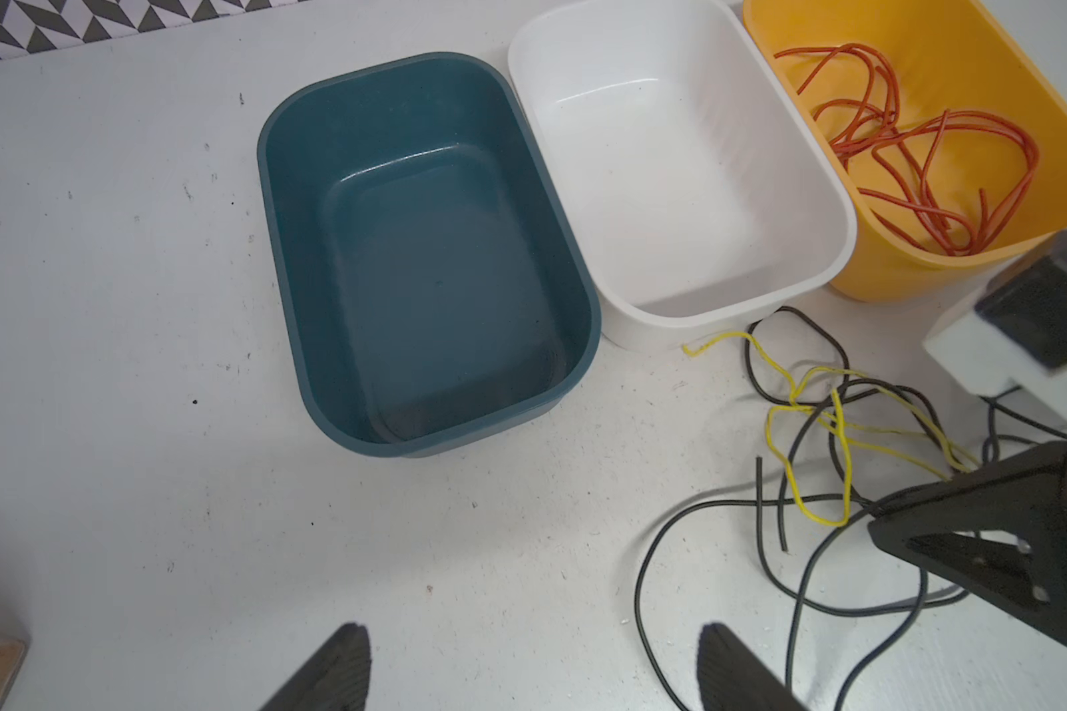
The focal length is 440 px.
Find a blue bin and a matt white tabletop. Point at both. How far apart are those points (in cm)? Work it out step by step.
Blue bin: pixel (306, 246), depth ≈ 30.0 cm
Matt white tabletop: pixel (113, 371), depth ≈ 30.6 cm
Difference across the image ≈ 15.7 cm
Depth difference = 30.6 − 30.0 = 0.6 cm
Total distance = √(difference across the image² + depth difference²) = √(15.7² + 0.6²) = 15.7 cm
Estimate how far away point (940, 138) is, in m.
0.340
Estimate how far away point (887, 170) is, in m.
0.362
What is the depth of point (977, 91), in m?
0.329
